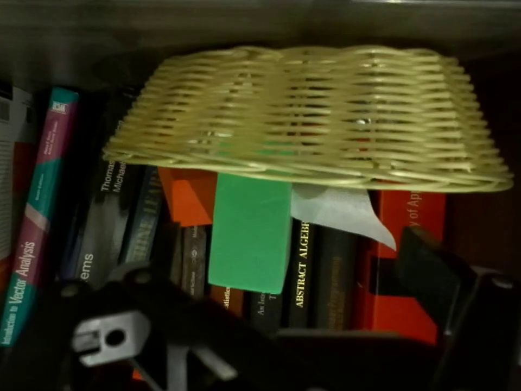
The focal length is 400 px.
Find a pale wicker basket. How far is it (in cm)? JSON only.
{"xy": [304, 116], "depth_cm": 17.9}
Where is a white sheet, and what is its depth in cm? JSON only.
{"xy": [342, 212], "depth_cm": 22.2}
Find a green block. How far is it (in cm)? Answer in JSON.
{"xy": [249, 234], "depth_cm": 19.9}
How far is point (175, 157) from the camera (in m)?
0.19
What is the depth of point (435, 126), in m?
0.18
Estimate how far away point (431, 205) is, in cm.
29.9
